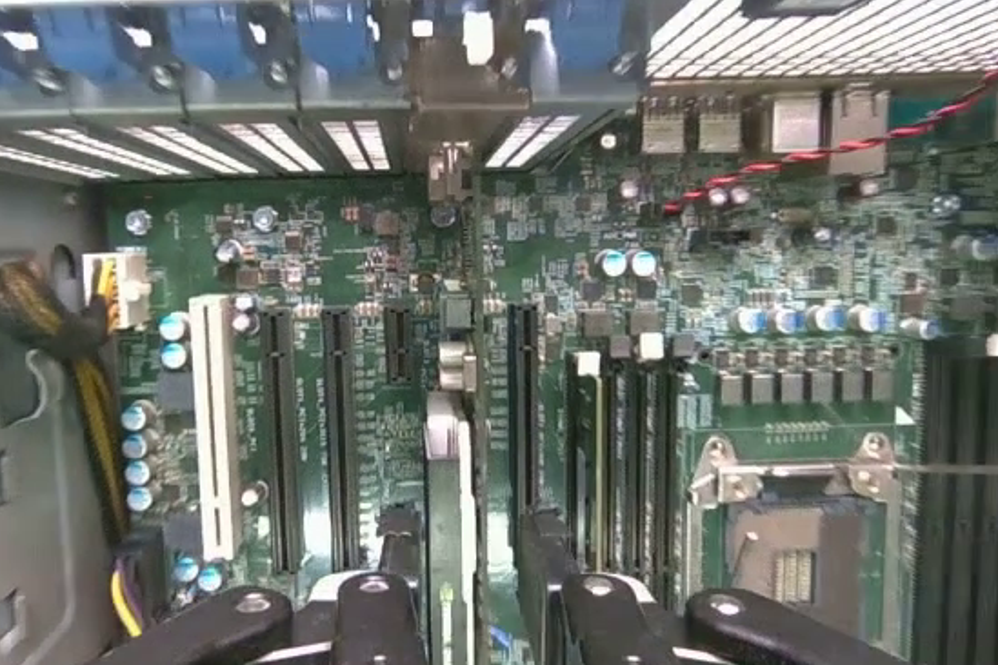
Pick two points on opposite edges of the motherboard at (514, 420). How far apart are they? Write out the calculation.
Physical size ≈ 27.2 cm
Edge pixels: (124, 447), (922, 392)
Size in the image = sqrt((922 - 124)^2 + (447 - 392)^2) = 800 px
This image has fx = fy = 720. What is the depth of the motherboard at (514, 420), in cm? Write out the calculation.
Depth = focal length * physical size / size in the image = 720 * 27.2 / 800 = 24.5 cm
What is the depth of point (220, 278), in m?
0.24
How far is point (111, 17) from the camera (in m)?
0.11
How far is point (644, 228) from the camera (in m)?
0.24
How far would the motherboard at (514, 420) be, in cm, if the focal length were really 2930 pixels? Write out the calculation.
Depth = focal length * physical size / size in the image = 2930 * 27.2 / 800 = 99.6 cm
